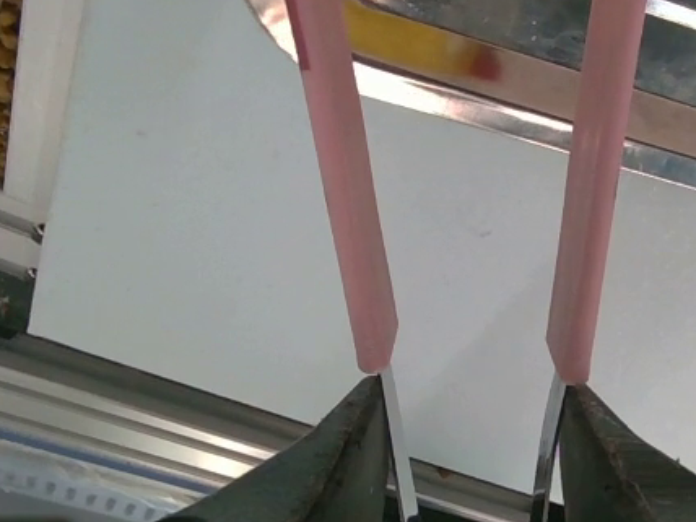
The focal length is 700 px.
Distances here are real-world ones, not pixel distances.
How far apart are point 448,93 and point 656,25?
0.06 metres

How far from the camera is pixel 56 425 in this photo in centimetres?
37.9

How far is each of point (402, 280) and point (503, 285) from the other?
0.04 metres

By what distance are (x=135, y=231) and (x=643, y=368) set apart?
0.21 meters

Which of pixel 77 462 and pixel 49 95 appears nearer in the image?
pixel 49 95

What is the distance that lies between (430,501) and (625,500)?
1.067 feet

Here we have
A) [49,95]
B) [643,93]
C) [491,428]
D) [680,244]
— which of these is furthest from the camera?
[491,428]

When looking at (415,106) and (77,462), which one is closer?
(415,106)

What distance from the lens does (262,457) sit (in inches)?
14.61

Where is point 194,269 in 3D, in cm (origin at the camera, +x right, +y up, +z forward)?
(-5.6, -0.4, 28.0)

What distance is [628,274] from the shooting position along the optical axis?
24.2 centimetres

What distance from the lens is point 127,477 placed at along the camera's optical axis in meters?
0.40

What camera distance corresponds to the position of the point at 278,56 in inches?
8.20

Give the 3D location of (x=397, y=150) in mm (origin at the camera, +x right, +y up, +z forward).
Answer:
(16, 34, 223)

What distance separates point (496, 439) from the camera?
0.34 metres

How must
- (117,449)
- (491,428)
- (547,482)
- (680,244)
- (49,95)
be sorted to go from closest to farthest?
(680,244) < (49,95) < (491,428) < (547,482) < (117,449)

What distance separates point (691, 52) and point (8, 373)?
0.32 meters

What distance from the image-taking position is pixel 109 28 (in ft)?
0.70

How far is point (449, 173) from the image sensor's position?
22.5 cm

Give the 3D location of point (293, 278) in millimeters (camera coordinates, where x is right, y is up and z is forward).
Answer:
(-19, -7, 275)

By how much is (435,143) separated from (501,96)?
0.101 ft

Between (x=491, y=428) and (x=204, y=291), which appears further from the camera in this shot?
(x=491, y=428)

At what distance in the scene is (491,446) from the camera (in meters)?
0.34
